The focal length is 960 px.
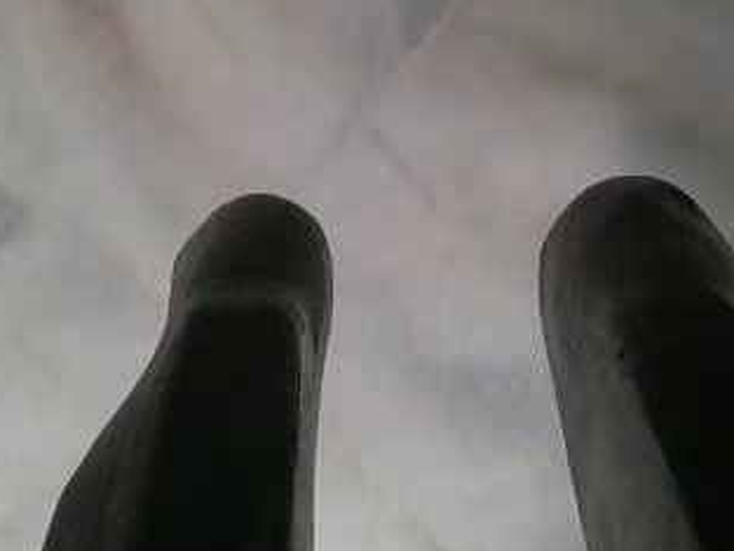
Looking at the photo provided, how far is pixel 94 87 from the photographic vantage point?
63.1 centimetres

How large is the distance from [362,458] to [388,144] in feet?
0.684

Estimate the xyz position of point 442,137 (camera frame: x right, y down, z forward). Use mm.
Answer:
(48, -89, 609)

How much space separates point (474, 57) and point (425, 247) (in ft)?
0.411

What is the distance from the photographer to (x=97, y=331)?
0.658m

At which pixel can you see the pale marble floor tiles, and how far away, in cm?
(31, 38), 63.2 cm

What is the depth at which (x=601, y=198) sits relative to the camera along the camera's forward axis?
9.7cm

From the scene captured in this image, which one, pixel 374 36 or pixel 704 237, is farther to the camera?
pixel 374 36

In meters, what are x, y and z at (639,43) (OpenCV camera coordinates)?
(0.169, -0.145, 0.586)

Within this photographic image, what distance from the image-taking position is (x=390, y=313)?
0.630m

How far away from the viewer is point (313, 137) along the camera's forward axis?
61.9 cm

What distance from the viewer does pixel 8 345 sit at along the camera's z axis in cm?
66.8

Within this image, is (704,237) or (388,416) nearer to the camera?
(704,237)

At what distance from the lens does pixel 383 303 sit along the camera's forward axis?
2.067ft

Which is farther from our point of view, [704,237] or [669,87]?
[669,87]

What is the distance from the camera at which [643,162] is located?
1.956ft

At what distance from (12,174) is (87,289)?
93 millimetres

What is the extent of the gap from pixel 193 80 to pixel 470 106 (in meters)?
0.181
